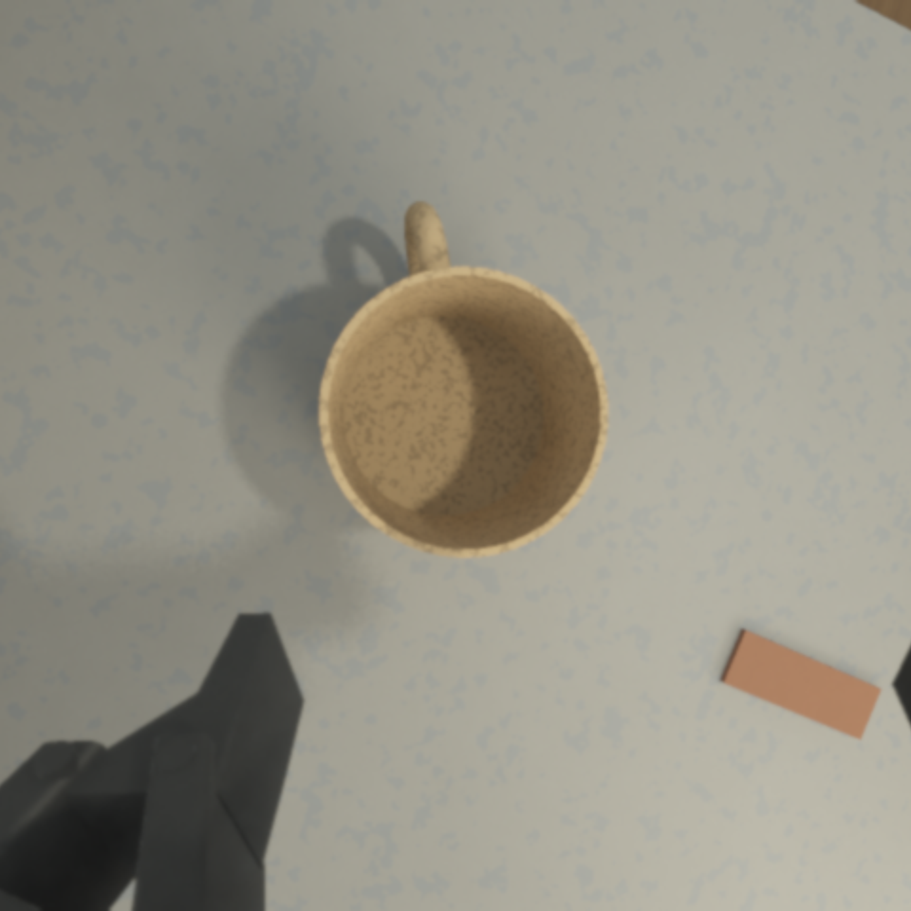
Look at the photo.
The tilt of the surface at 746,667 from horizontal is 0°.
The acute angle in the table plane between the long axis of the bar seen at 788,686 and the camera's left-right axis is 24°.
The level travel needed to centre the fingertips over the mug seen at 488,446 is 4.0 cm.
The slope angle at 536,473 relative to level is 86°.
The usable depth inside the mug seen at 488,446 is 7.3 cm.
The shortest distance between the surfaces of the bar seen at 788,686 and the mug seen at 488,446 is 11.8 cm.
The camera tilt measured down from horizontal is 83°.
